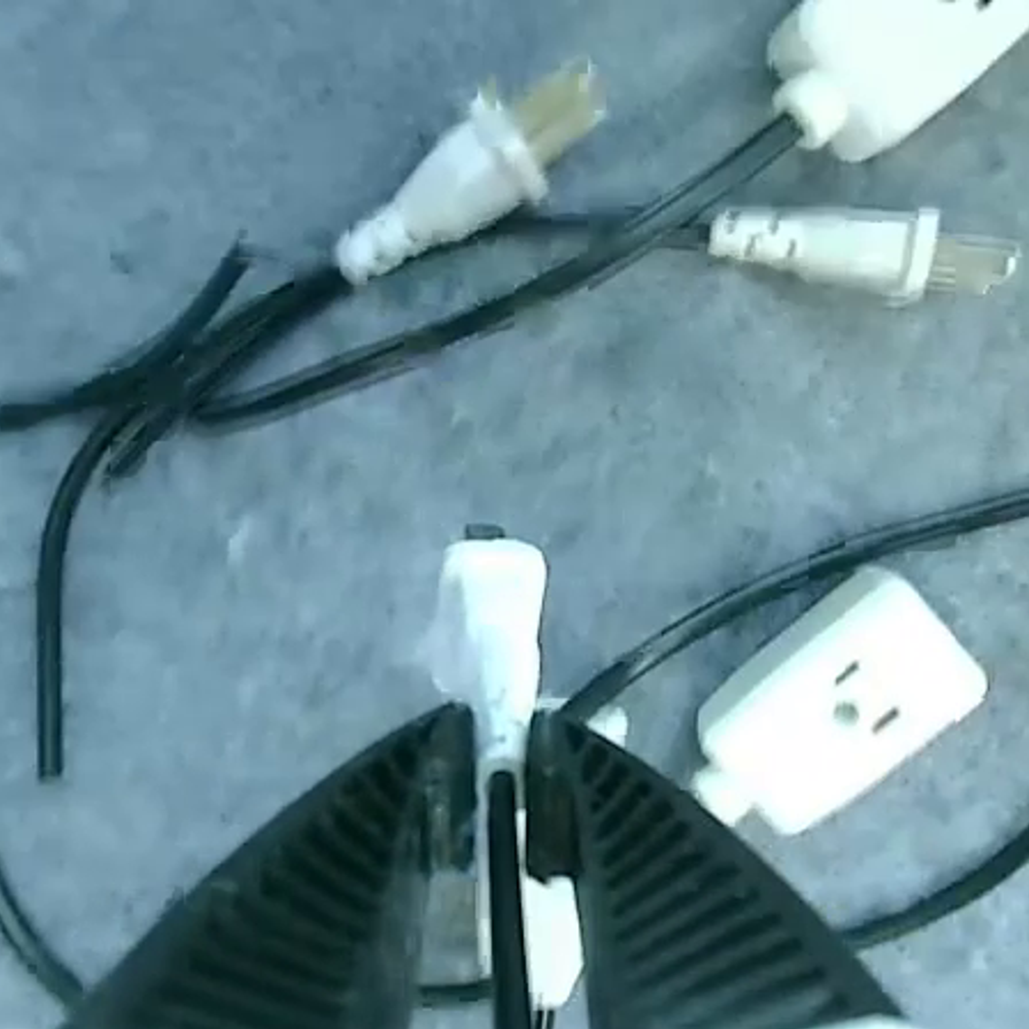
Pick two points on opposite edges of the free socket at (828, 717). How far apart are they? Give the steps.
Real span ≈ 3.3 cm
Edge pixels: (769, 644), (881, 781)
Span in the image = √((881 − 769)² + (781 − 644)²) = 177 px
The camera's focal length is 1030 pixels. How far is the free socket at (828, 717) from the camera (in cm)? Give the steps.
Depth = focal length × real span ÷ span in the image = 1030 × 3.3 ÷ 177 = 19.2 cm
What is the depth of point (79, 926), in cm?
21.1
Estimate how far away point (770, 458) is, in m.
0.208
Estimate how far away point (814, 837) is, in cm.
21.9
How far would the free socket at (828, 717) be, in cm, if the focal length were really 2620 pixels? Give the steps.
Depth = focal length × real span ÷ span in the image = 2620 × 3.3 ÷ 177 = 48.8 cm
